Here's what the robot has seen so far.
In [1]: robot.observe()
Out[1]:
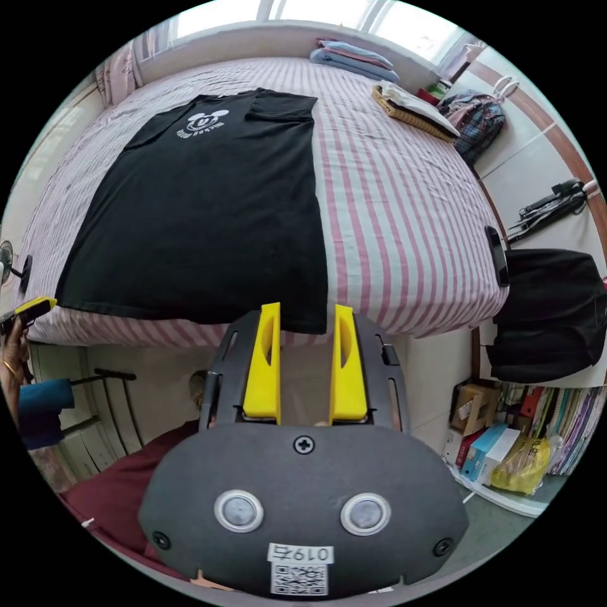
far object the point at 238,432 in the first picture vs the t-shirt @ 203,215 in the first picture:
The t-shirt @ 203,215 in the first picture.
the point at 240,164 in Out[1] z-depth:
12 inches.
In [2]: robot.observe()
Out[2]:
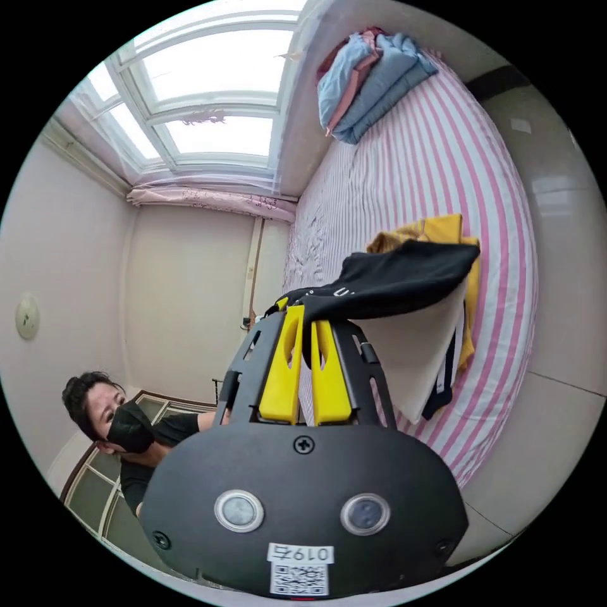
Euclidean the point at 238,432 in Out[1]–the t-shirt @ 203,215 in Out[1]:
13 inches.
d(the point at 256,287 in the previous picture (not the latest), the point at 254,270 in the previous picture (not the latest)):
1 inch.
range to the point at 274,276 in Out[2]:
100 inches.
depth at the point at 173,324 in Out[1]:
11 inches.
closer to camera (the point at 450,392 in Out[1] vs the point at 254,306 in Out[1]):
The point at 254,306 in Out[1].
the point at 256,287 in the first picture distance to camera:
10 inches.
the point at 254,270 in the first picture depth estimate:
10 inches.
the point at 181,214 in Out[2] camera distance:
80 inches.
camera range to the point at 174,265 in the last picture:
82 inches.
